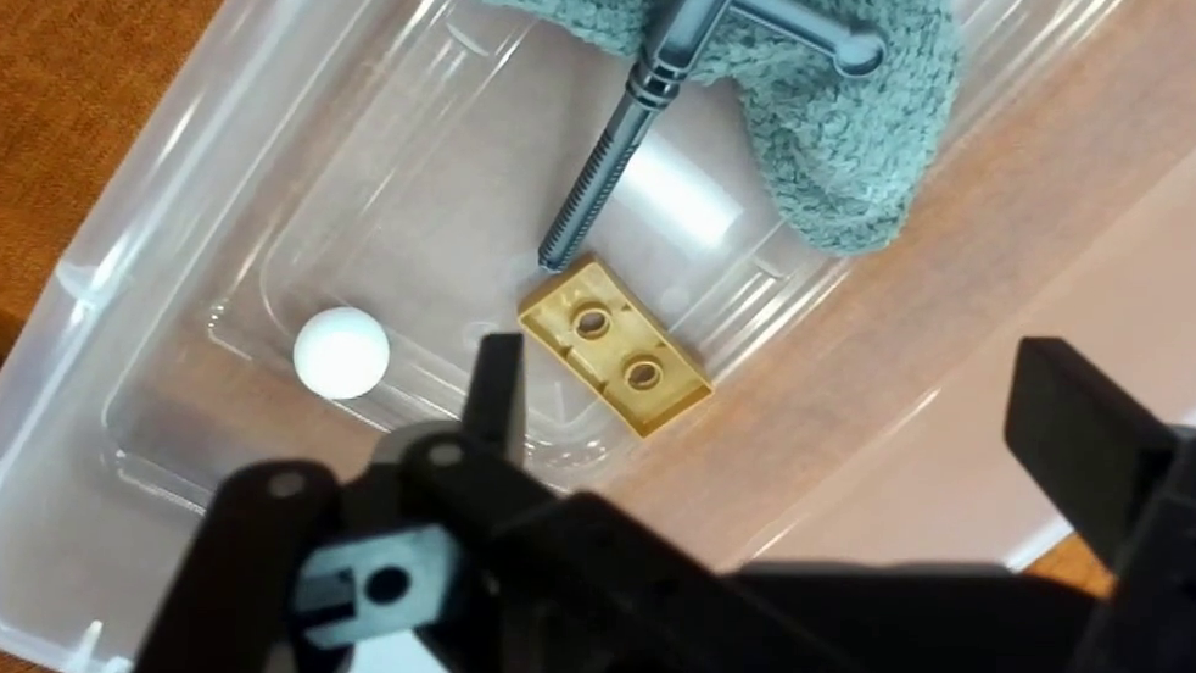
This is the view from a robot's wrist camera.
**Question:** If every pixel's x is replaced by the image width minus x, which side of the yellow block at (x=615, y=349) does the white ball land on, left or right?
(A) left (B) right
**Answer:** B

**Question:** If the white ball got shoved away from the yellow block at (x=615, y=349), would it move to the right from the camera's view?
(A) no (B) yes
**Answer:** A

